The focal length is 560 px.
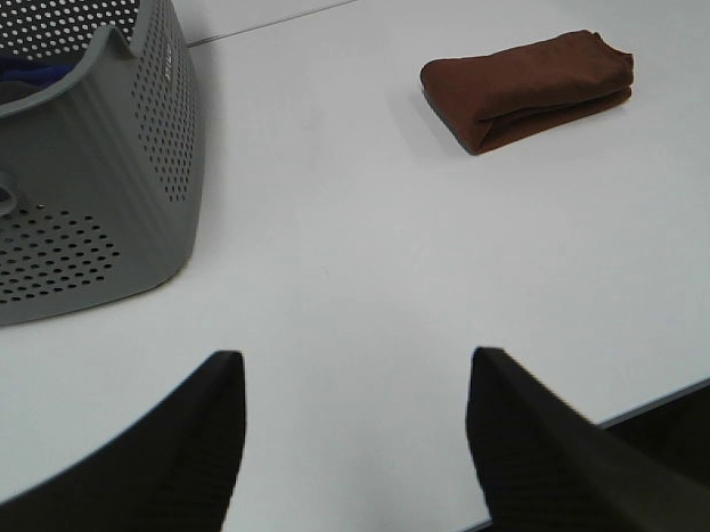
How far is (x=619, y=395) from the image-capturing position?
1.199 feet

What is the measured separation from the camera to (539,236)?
17.58 inches

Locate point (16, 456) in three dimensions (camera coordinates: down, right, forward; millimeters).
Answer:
(128, -228, 389)

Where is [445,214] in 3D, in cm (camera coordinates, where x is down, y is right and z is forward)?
(-4.3, 7.6, 47.1)

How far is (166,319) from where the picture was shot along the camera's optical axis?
44.1cm

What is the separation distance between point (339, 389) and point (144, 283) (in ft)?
0.580

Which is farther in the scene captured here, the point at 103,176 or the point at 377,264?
the point at 377,264

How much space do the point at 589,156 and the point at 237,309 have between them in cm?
32.7

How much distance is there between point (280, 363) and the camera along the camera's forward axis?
0.406 metres

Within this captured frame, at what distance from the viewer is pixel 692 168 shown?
0.470 m

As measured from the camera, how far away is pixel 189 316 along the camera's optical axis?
17.32 inches

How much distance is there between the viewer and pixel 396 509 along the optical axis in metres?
0.341

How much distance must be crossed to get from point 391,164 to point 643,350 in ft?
0.836

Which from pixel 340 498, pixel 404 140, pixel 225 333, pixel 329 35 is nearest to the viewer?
pixel 340 498

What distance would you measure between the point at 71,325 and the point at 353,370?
23.0 centimetres

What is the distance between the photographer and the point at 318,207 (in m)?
0.493

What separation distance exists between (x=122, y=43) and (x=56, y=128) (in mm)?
82

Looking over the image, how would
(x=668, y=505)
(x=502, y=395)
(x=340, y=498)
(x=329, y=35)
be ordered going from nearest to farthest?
(x=668, y=505) < (x=502, y=395) < (x=340, y=498) < (x=329, y=35)

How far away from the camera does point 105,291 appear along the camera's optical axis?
434 mm

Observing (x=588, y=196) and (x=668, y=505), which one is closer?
(x=668, y=505)

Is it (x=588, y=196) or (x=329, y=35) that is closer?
(x=588, y=196)

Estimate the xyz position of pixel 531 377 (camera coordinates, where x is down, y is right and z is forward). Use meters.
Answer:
(0.020, 0.032, 0.105)

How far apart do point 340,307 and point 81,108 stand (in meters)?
0.218
